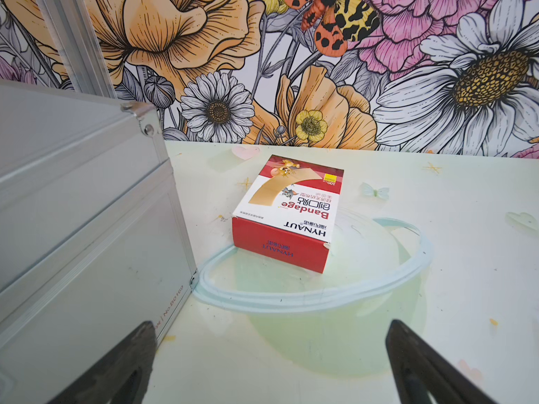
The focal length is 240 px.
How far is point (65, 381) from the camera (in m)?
0.114
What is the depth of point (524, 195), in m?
0.365
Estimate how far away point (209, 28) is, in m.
0.343
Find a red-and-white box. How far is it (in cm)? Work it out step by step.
Pixel: (285, 212)
Opposite edges: (240, 201), (334, 221)
Size in the image = √((334 − 240)² + (221 − 201)²) = 96 px
True size ≈ 10.0 cm
Distance from the camera = focal length × true size ÷ size in the image = 240 × 10.0 ÷ 96 = 25.0 cm
